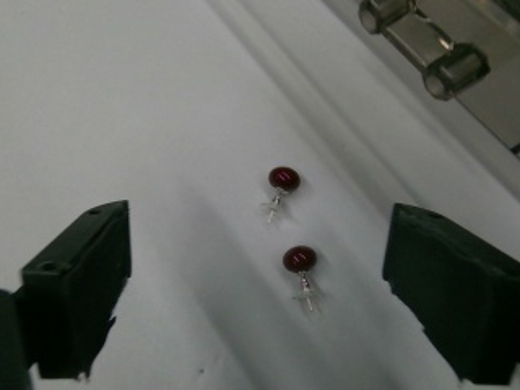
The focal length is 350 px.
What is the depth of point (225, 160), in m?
0.138
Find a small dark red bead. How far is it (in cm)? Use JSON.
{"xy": [299, 255], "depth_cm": 11.6}
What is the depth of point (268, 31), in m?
0.152
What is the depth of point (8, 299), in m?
0.061
